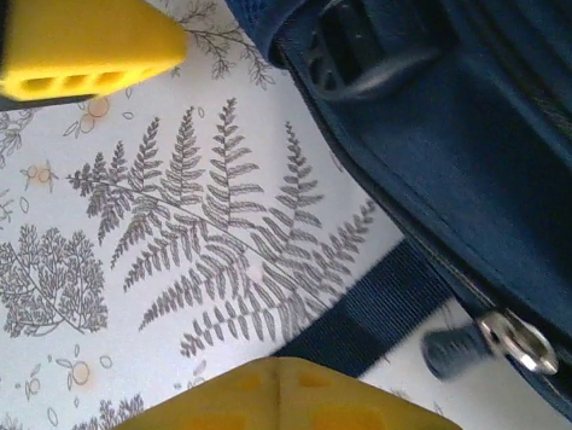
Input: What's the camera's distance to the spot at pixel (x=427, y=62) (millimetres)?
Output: It's 115 mm away.
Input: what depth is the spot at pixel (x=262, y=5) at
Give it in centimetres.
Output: The camera is 14.0 cm from the spot at pixel (x=262, y=5).
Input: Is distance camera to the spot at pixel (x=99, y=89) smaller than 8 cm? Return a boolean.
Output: false
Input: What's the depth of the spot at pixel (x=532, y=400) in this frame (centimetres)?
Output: Estimated at 14.3 cm.
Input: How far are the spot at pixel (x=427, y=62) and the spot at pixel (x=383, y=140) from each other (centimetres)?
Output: approx 2.3 cm
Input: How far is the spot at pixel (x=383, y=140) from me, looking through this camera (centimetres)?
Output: Estimated at 12.6 cm.
